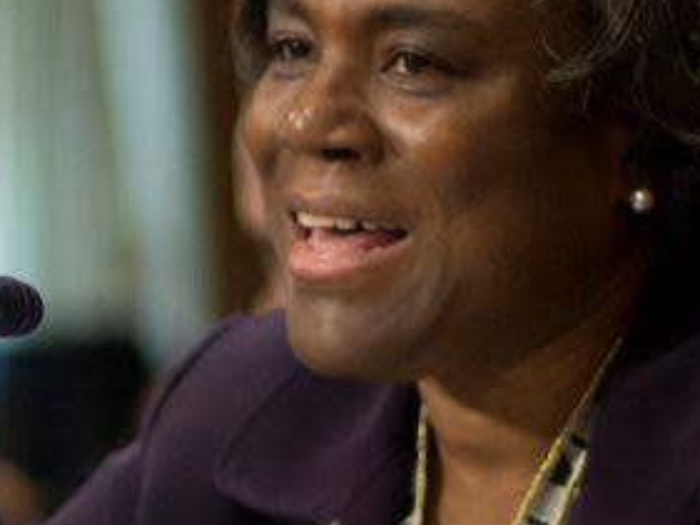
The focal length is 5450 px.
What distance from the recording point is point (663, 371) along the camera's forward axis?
416 cm

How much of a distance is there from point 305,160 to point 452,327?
0.17m

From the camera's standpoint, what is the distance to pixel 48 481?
1496 cm

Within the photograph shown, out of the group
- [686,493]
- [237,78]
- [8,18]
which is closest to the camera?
[686,493]

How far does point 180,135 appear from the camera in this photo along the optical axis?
1811 centimetres

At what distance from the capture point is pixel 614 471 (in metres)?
4.06

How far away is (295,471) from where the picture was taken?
14.7 feet

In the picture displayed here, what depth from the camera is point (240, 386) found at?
467 centimetres

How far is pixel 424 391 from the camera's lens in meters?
4.42

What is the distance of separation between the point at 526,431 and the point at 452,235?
0.33 meters

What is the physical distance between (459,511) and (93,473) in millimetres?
527

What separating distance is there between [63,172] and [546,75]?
45.0 ft

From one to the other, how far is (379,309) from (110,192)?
45.3ft

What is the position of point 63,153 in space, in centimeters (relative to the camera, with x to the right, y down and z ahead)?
(-93, -36, 1772)

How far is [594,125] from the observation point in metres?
4.15

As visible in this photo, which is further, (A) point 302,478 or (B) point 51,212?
(B) point 51,212

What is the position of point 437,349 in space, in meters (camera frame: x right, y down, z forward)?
(0.07, 0.07, 4.11)

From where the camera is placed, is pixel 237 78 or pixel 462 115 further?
pixel 237 78

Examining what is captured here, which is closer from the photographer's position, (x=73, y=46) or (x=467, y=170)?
(x=467, y=170)

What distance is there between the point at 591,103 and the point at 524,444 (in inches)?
13.9

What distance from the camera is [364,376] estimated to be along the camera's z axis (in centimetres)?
412

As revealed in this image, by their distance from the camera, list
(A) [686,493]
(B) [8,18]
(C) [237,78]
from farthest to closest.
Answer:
(B) [8,18]
(C) [237,78]
(A) [686,493]

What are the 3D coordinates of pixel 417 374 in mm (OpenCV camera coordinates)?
(51, 85, 4151)
